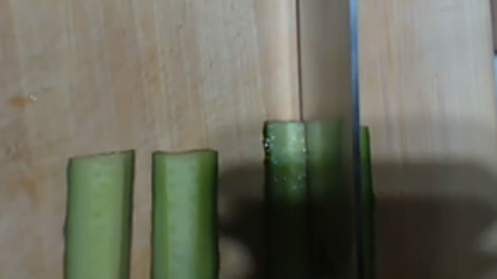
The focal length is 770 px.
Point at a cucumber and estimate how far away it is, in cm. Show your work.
Pixel: (97, 172)
Endpoints: (64, 244), (129, 246)
Size in the image = sqrt((129 - 64)^2 + (246 - 244)^2) = 65 px
Actual size ≈ 2.1 cm
Distance from the camera = focal length * actual size / size in the image = 770 * 2.1 / 65 = 24.9 cm
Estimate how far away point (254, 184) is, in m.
0.259
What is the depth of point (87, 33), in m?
0.254
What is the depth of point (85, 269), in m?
0.251
